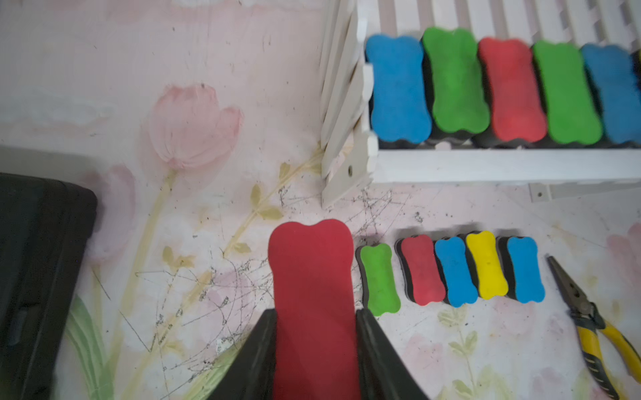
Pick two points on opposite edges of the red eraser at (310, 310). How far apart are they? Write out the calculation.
Real size ≈ 3.0 cm
Edge pixels: (277, 312), (354, 309)
Apparent size = sqrt((354 - 277)^2 + (312 - 309)^2) = 77 px
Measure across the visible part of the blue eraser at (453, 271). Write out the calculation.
Real size ≈ 3.0 cm
Edge pixels: (444, 274), (468, 268)
Apparent size = sqrt((468 - 444)^2 + (274 - 268)^2) = 25 px
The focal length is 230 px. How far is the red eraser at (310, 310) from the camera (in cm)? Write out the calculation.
Distance from the camera = focal length * real size / apparent size = 230 * 3.0 / 77 = 9.0 cm
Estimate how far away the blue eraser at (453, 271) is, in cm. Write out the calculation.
Distance from the camera = focal length * real size / apparent size = 230 * 3.0 / 25 = 27.6 cm
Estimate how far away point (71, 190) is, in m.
0.222
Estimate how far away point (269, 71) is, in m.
0.299
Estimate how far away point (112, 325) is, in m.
0.237
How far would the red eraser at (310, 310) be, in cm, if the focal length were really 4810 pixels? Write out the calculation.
Distance from the camera = focal length * real size / apparent size = 4810 * 3.0 / 77 = 187.4 cm
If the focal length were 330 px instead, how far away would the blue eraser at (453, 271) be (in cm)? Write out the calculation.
Distance from the camera = focal length * real size / apparent size = 330 * 3.0 / 25 = 39.6 cm
